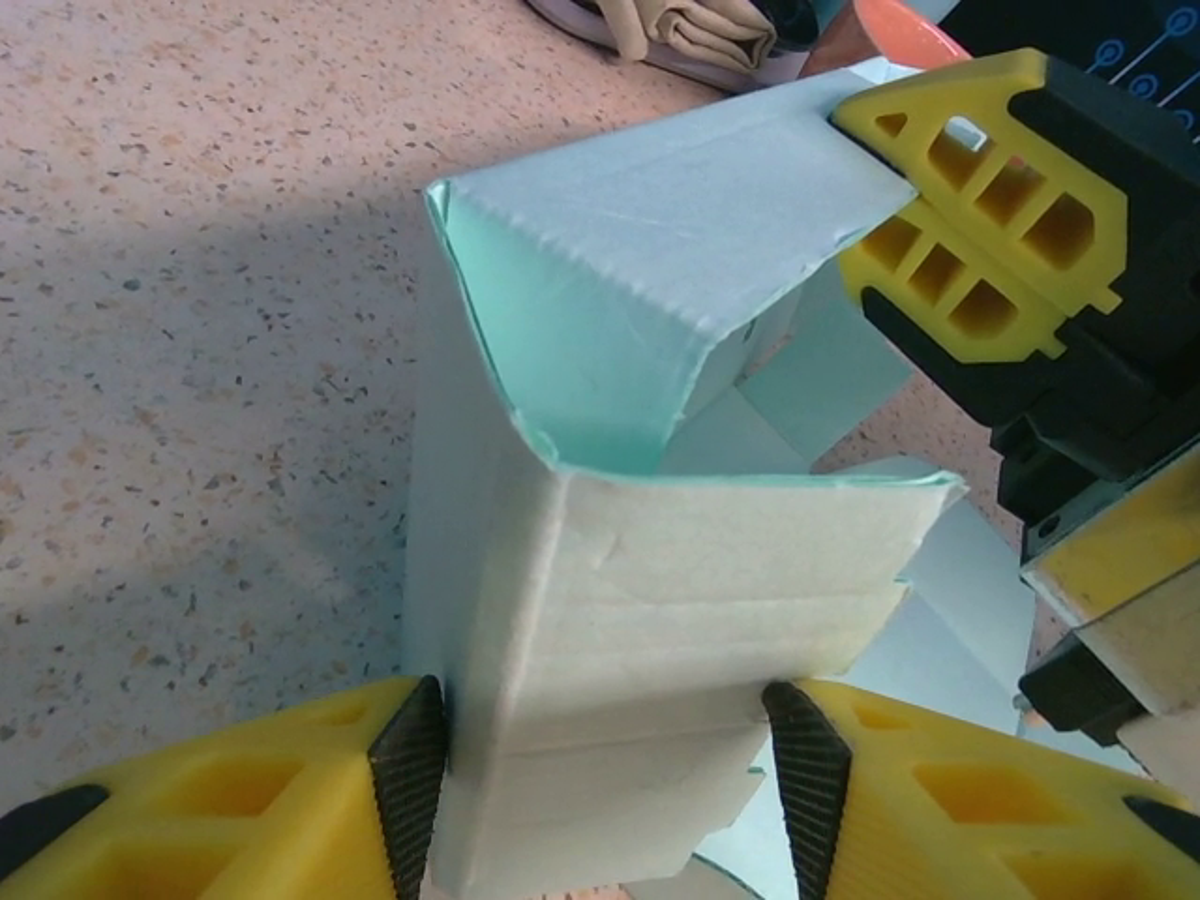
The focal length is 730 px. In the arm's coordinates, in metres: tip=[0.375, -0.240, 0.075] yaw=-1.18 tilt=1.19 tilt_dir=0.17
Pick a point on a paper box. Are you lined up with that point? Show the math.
Paper box: pixel (630, 557)
Going straight down, the gripper lands at: (609, 717)
Offset right in the image ≈ -0.016 m (measured parallel to the ground, though from here the point appears right of the landing spot)
Offset up in the image ≈ 0.002 m
Image right, in the arm's axes = (cos(yaw), sin(yaw)) = (cos(-1.18), sin(-1.18)) = (0.381, -0.925)
Image up, in the arm's axes = (-sin(yaw), cos(yaw)) = (0.925, 0.381)
Move = offset right × image right + offset up × image up = -0.016 × (0.381, -0.925) + 0.002 × (0.925, 0.381) = (-0.004, 0.016) m
Goal = tip + move = (0.375, -0.240) + (-0.004, 0.016) = (0.371, -0.224) m
Length of the move = √((-0.004)² + 0.016²) = 0.016 m
Lined up (within 0.02 m)? 0.016 < 0.02, so yes
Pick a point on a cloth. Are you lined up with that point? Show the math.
Cloth: pixel (722, 32)
Going straight down, the gripper lands at: (609, 717)
Offset right in the image ≈ 0.067 m
Offset up in the image ≈ 0.322 m
Image right, in the arm's axes = (cos(yaw), sin(yaw)) = (cos(-1.18), sin(-1.18)) = (0.381, -0.925)
Image up, in the arm's axes = (-sin(yaw), cos(yaw)) = (0.925, 0.381)
Move = offset right × image right + offset up × image up = 0.067 × (0.381, -0.925) + 0.322 × (0.925, 0.381) = (0.323, 0.061) m
Goal = tip + move = (0.375, -0.240) + (0.323, 0.061) = (0.698, -0.179) m
Length of the move = √(0.323² + 0.061²) = 0.329 m
Lined up (within 0.02 m)? 0.329 ≥ 0.02, so no
